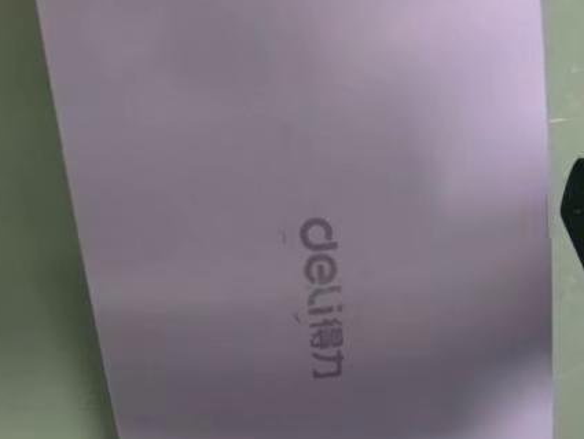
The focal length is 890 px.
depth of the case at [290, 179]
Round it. 11 centimeters
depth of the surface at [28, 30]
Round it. 13 centimeters
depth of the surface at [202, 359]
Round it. 12 centimeters
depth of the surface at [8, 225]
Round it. 14 centimeters
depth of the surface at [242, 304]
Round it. 12 centimeters
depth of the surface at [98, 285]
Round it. 11 centimeters
